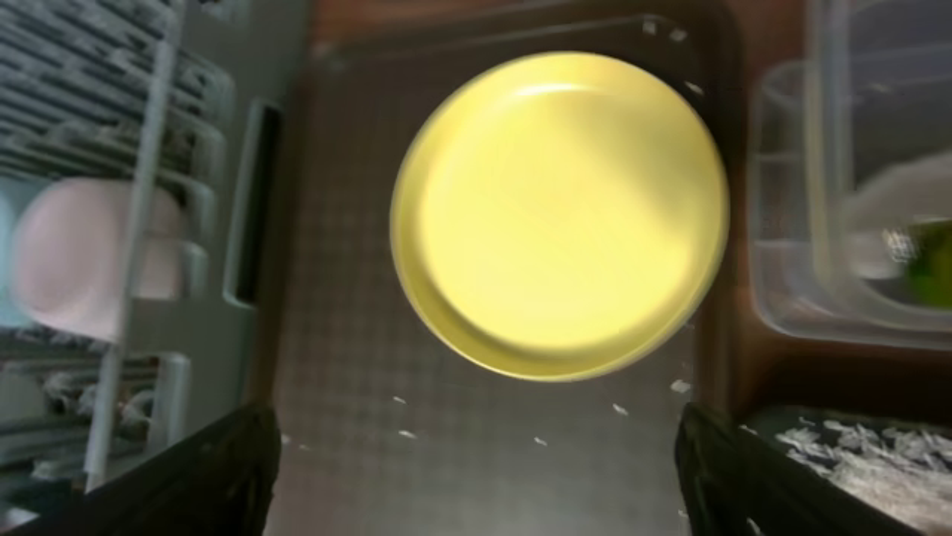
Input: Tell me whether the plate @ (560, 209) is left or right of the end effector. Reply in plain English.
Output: Measured against the claw, the plate @ (560, 209) lies right.
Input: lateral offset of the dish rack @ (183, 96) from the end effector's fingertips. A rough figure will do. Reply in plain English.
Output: Taken left-right from the claw, the dish rack @ (183, 96) is located 18cm to the left.
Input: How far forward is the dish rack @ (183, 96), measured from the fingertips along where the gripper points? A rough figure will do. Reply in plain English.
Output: Ignoring sideways offset, the dish rack @ (183, 96) is ahead of the fingertips along the gripper's axis by 25cm.
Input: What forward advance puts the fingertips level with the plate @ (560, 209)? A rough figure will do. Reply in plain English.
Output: In the pointing direction, the distance still to close between the jaws and the plate @ (560, 209) is 20cm.
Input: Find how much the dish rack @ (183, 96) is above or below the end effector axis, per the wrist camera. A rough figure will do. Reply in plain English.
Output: For the arm to point straight at the dish rack @ (183, 96), its up/down shift in the gripper's own frame is 4cm up.
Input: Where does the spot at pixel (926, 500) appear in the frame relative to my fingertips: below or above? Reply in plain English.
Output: The spot at pixel (926, 500) appears below the fingertips in the frame.
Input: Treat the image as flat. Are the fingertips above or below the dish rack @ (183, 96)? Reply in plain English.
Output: In the image, the fingertips are below the dish rack @ (183, 96).
